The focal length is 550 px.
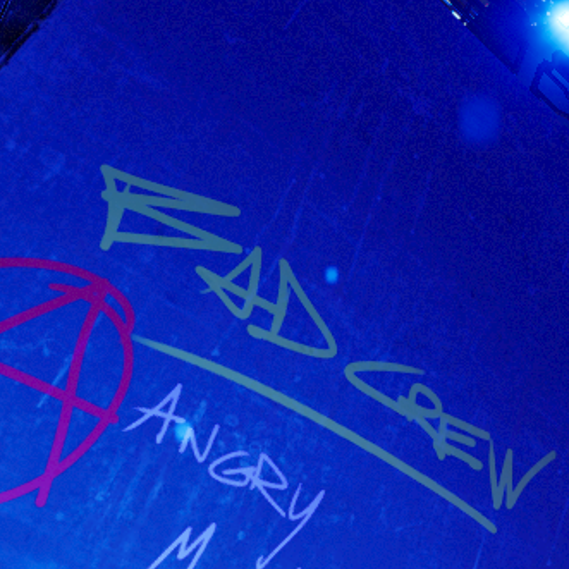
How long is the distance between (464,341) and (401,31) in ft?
9.19

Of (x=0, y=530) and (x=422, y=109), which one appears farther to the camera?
(x=422, y=109)

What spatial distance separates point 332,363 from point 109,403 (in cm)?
161

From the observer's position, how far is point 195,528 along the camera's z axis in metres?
3.25

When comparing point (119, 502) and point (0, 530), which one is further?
point (119, 502)

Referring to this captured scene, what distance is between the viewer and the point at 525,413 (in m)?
4.76

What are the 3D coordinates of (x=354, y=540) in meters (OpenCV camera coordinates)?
(0.49, 1.81, 3.72)

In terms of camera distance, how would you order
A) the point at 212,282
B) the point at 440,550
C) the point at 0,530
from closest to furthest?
the point at 0,530
the point at 212,282
the point at 440,550

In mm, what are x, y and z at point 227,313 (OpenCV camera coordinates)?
(-390, 215, 3727)

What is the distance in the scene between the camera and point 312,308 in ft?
13.3

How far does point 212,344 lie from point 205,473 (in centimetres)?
83

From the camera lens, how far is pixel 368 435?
398 centimetres

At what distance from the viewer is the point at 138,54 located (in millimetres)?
3925

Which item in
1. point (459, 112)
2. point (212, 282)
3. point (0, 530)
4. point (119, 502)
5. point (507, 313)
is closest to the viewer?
point (0, 530)

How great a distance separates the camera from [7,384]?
3.00 meters

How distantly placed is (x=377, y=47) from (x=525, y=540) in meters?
4.35

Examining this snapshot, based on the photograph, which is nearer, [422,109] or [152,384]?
[152,384]

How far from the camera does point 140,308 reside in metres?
3.46

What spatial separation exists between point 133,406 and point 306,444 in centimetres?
123

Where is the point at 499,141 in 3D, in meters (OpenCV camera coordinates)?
(2.03, -1.32, 5.45)

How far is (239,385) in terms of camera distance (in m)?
3.63

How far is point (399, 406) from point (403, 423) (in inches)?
5.2

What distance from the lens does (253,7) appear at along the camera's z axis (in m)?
4.49
